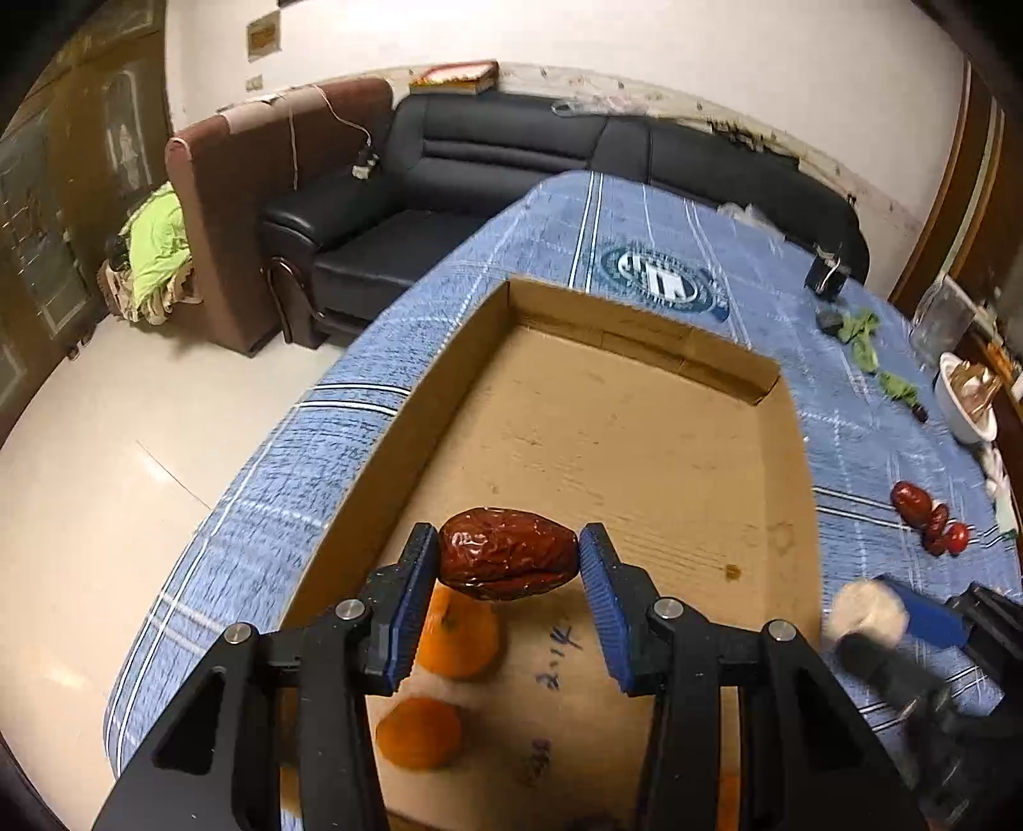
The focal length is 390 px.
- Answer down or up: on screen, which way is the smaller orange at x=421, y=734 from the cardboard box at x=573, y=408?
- Down
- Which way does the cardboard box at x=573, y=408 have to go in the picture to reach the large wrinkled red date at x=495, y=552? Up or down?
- Down
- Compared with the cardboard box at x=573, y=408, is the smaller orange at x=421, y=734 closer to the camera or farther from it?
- Closer
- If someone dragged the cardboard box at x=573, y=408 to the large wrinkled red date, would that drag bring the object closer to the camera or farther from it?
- Closer
